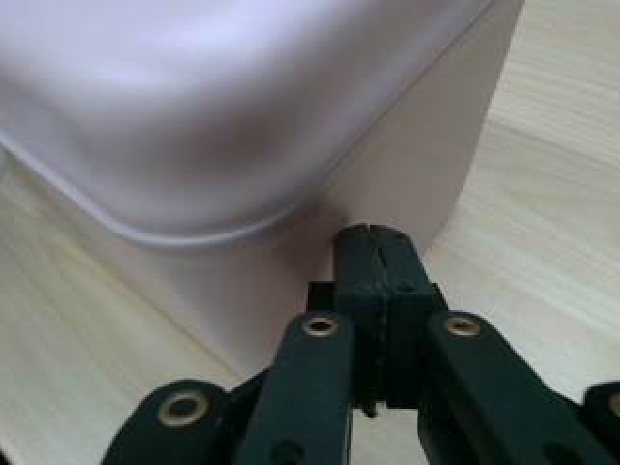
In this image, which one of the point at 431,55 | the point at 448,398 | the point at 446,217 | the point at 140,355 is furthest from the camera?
the point at 446,217

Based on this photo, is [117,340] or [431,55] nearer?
[431,55]

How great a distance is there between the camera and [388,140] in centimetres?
9.5

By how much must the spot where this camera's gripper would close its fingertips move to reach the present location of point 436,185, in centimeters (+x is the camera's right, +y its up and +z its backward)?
(4.0, 2.7, -6.5)

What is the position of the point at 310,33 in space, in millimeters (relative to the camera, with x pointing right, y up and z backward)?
(0, 33, -69)

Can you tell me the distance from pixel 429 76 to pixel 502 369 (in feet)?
0.217

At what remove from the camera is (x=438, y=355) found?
0.066 metres

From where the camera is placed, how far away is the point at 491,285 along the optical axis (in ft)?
0.649

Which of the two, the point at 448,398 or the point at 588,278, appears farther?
the point at 588,278

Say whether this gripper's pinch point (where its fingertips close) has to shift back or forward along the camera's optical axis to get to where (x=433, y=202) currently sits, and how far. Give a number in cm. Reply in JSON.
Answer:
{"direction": "forward", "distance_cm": 7.2}

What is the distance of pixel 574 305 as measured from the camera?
18.8cm

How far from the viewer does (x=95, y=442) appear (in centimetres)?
17.4

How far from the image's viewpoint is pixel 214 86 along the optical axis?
0.211 feet

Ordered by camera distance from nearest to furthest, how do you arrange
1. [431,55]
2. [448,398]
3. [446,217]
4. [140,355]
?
1. [448,398]
2. [431,55]
3. [140,355]
4. [446,217]

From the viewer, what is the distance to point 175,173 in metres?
0.069

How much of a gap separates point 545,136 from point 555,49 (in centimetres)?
10.1

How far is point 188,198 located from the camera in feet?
0.234

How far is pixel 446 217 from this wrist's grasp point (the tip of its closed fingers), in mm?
121

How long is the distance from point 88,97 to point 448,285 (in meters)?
0.173

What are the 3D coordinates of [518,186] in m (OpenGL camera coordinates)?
(0.117, 0.026, -0.231)

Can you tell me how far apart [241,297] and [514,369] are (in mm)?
57

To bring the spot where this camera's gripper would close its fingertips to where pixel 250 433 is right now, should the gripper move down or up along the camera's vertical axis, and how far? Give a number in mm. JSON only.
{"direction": "down", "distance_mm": 18}

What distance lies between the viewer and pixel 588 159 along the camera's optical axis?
0.239 metres

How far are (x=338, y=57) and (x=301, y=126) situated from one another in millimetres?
14

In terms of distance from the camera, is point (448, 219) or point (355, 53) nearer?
point (355, 53)

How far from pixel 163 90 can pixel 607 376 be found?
197mm

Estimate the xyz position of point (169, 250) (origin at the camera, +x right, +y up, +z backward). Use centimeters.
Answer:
(-2.5, -0.3, -7.7)
